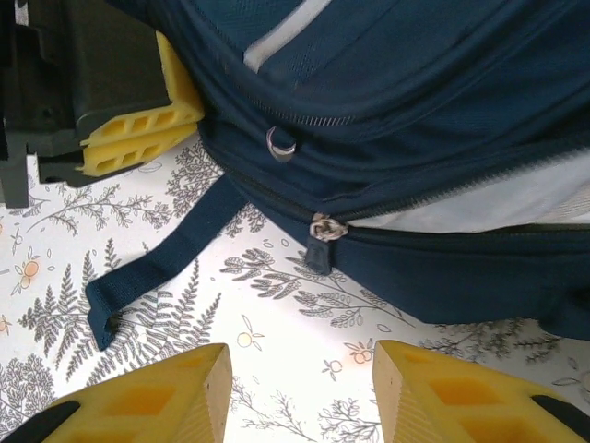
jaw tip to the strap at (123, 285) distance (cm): 16
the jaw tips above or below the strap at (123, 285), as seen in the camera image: below
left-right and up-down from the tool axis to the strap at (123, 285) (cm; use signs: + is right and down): -10, 5
